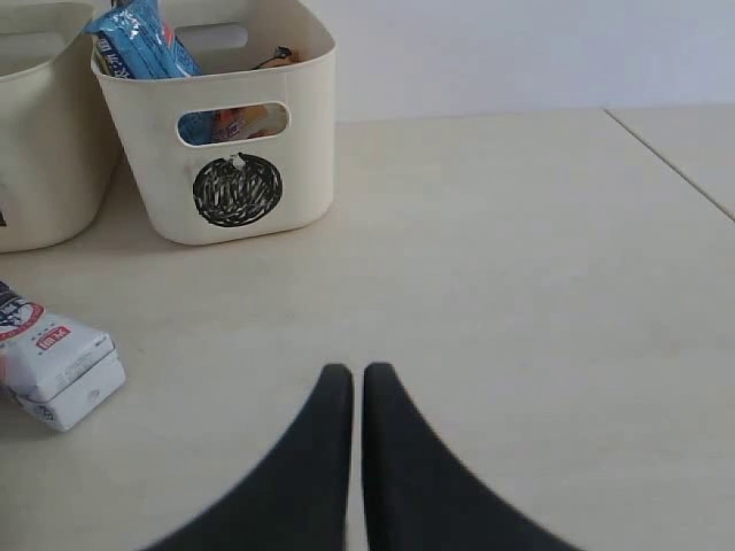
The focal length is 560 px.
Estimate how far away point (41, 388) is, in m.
0.30
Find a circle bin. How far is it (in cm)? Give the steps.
Position in the image: (179, 175)
Endpoints: (115, 122), (333, 122)
Size in pixels = 333 - 115 = 218 px
True size ~ 15.7 cm
Distance = focal length * true size / size in pixels = 560 * 15.7 / 218 = 40.3 cm
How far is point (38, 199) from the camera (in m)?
0.44
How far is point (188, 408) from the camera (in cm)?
33.7
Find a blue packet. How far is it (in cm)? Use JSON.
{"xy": [136, 46], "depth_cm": 41.7}
